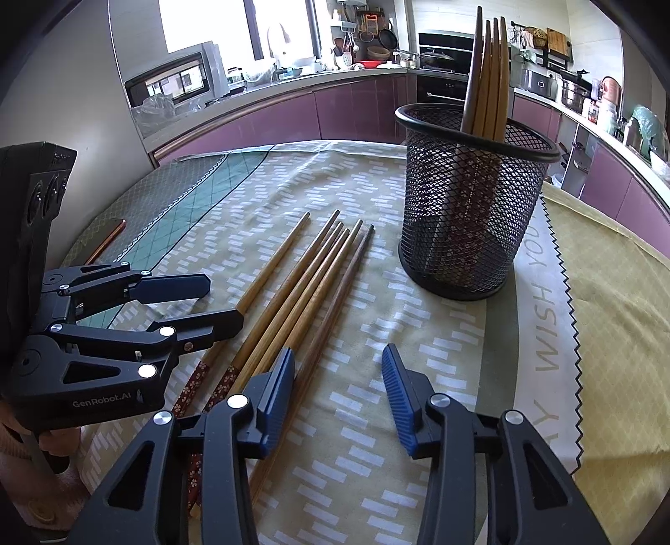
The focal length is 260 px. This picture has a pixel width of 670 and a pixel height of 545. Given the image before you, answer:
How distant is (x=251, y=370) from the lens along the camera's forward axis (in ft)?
0.411

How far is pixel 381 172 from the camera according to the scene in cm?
24.9

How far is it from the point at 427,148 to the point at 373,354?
0.102 m

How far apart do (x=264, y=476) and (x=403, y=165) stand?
0.288m

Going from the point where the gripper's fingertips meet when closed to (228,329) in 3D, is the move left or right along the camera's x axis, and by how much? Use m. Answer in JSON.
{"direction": "left", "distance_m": 0.062}

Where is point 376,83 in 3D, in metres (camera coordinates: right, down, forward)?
(0.251, -1.310, 1.226)

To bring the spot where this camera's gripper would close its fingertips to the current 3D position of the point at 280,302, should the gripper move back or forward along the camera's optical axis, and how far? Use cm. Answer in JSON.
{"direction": "forward", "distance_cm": 2.4}

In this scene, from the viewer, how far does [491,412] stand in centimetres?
9.7

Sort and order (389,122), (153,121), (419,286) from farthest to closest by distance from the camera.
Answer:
(389,122) > (153,121) > (419,286)

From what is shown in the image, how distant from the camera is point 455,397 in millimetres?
106

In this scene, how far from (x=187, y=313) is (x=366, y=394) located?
131mm

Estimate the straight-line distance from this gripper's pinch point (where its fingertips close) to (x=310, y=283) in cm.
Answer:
5.3

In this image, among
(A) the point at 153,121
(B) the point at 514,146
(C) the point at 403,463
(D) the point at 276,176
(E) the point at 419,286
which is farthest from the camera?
(A) the point at 153,121

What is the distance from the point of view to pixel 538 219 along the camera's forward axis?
18.1 cm

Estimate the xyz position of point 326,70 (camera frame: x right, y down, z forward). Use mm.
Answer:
(-82, -1772, 1508)

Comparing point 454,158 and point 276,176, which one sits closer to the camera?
point 454,158

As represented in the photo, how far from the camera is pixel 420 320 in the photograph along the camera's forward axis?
0.138 meters

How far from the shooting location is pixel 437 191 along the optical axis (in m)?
0.106

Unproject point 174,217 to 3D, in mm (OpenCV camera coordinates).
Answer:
(-194, -87, 255)

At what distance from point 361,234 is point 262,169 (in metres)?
0.185

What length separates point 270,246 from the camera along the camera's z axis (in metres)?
0.193

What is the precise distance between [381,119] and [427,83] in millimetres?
672

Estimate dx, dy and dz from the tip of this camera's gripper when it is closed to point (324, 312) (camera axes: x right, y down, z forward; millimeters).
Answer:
(-8, -24, 19)

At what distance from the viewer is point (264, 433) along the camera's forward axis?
66mm

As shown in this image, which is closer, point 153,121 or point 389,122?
point 153,121

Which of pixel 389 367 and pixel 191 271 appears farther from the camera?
pixel 191 271

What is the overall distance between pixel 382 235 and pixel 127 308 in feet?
0.738
